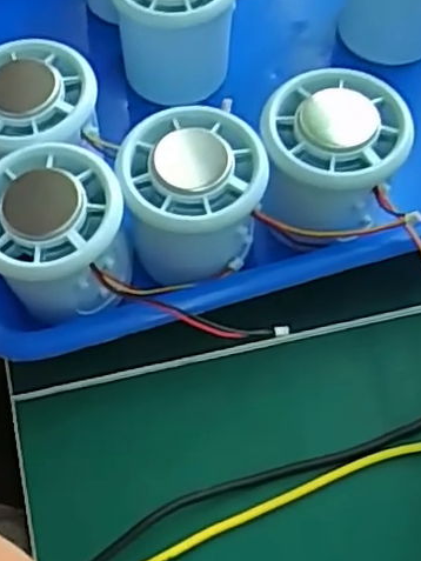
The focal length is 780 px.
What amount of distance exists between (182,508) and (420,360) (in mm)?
119

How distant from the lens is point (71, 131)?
308 millimetres

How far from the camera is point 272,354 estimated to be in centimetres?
32.4

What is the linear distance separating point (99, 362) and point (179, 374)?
3.3 centimetres

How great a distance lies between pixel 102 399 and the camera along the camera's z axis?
12.43 inches

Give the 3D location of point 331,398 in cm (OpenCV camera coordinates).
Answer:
(5.0, 4.9, 32.8)

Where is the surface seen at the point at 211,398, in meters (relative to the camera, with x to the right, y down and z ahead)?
(0.000, 0.049, 0.324)

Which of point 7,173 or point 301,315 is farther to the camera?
point 301,315

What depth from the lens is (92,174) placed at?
0.292 meters

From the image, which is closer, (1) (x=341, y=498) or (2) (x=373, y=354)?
(1) (x=341, y=498)

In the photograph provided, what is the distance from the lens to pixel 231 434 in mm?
327

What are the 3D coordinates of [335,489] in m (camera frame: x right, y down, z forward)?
(0.047, 0.079, 0.296)

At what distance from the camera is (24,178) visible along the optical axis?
288mm

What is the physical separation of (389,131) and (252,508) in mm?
151

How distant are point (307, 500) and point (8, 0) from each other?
303mm

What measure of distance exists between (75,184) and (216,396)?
0.106 m

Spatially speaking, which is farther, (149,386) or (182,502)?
(149,386)

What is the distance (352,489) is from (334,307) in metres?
0.074

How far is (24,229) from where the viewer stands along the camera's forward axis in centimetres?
27.5

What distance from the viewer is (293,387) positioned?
32.6 centimetres

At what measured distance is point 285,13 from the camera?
0.424 metres
